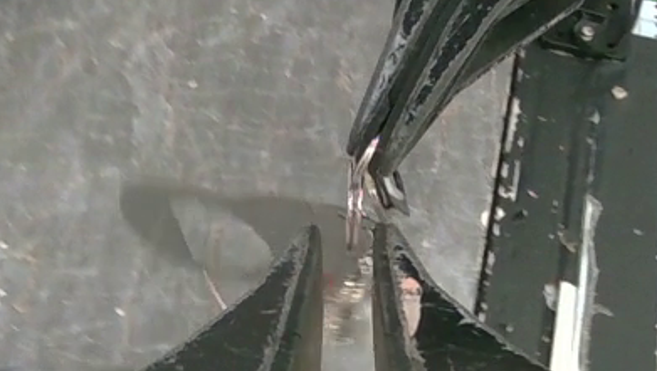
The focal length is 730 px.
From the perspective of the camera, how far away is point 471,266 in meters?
0.472

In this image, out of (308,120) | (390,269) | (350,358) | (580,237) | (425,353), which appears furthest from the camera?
(308,120)

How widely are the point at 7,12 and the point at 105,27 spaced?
75 mm

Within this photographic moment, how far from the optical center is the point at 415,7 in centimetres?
14.4

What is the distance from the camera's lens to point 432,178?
0.498 metres

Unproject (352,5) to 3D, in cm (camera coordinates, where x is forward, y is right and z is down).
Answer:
(56.0, 1.9, -14.0)

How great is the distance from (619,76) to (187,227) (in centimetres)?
33.5

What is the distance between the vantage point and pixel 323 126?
1.683ft

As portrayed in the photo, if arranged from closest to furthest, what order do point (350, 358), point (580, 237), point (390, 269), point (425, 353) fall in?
point (425, 353), point (390, 269), point (350, 358), point (580, 237)

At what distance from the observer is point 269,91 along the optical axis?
523mm

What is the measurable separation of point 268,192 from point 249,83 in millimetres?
88

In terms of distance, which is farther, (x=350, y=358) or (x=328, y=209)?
(x=328, y=209)

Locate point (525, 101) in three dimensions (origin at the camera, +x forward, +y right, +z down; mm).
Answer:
(525, 144, -62)

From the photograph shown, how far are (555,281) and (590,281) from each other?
2.3 centimetres

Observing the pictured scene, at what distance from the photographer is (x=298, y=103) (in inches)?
20.49

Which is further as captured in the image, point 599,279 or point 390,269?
point 599,279

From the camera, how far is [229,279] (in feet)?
1.520

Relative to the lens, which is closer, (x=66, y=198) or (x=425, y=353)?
(x=425, y=353)

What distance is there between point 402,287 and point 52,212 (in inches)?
16.35

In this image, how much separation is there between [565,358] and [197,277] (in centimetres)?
23.3

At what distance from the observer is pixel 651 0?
57.2cm

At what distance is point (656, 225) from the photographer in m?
0.485

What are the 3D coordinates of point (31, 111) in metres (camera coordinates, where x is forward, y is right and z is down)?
(0.509, -0.206, -0.052)
